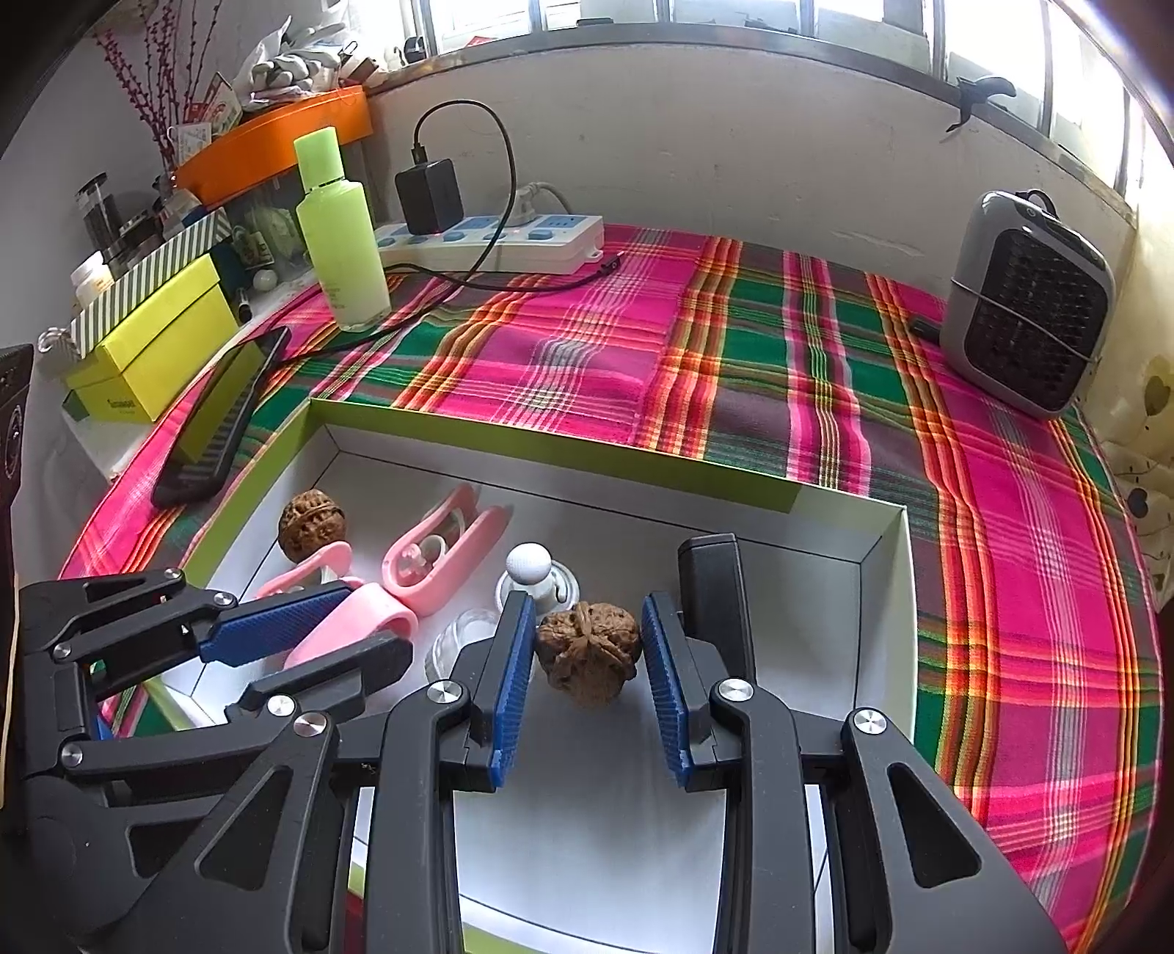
(1) In the real world, how wide is the pink plastic clip at 458,561? Answer in cm.
Solution: ~2.5 centimetres
(2) Which of these is closer to the viewer: the box at 593,813 or the pink plastic clip at 458,561?
Solution: The box
(3) How much distance separates the camera from the walnut at 588,647? Answer in cm.
Solution: ~10.3 centimetres
